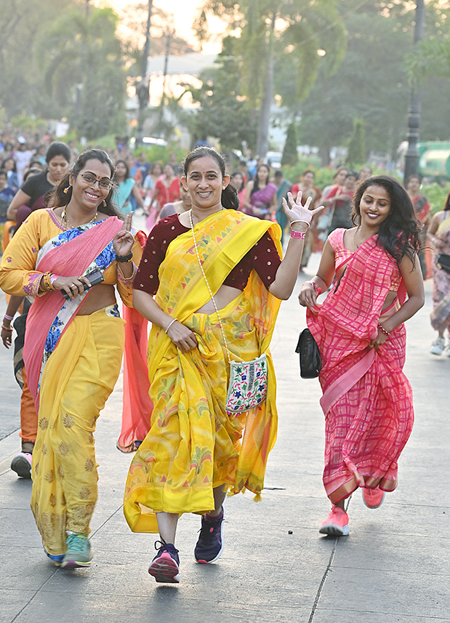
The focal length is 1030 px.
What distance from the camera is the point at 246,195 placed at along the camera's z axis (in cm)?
1686

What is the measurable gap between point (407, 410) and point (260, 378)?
121 centimetres

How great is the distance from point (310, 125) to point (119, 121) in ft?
44.9

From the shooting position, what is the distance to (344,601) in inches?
163

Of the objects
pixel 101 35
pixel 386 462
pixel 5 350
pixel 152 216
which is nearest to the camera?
pixel 386 462

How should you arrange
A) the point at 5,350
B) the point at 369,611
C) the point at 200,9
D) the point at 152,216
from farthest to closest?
the point at 200,9 → the point at 152,216 → the point at 5,350 → the point at 369,611

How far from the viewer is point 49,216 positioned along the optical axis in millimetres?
4763

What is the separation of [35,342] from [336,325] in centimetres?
158

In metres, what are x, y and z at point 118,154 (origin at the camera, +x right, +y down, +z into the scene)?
(-3.25, -4.78, 31.47)

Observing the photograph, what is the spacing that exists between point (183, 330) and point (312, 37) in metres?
32.1

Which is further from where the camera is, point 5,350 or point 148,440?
point 5,350

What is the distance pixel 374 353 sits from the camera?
5.26 m

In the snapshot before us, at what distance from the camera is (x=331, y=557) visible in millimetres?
4703

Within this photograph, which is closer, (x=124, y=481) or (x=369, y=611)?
(x=369, y=611)

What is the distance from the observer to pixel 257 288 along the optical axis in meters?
4.42

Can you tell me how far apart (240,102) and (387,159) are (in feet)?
129

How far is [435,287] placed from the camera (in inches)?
422

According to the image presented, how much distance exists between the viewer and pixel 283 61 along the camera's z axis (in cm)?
5864

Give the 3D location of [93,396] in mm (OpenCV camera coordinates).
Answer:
(-566, 366, 4451)

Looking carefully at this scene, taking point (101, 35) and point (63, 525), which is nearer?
point (63, 525)

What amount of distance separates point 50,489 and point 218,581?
80cm

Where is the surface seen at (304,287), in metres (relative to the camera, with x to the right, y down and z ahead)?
(0.40, -0.12, 5.26)

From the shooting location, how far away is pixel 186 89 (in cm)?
3528
